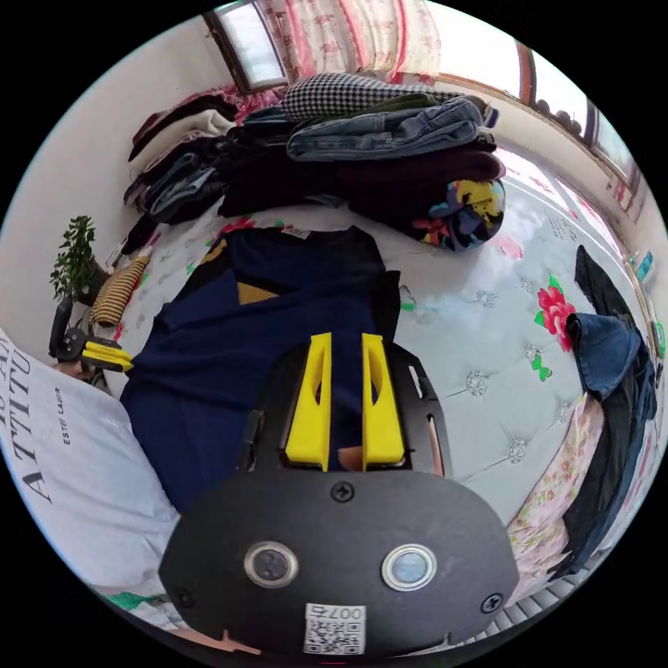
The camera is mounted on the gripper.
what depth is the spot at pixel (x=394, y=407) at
It's roughly 2.9 in from the lens.

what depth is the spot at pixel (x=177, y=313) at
It's roughly 12.2 in from the lens.

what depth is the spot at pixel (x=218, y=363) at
It's roughly 10.0 in from the lens.

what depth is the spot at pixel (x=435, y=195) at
It's roughly 8.1 in from the lens.

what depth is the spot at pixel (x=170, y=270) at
It's roughly 16.4 in from the lens.

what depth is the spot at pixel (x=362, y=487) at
It's roughly 1.7 in from the lens.

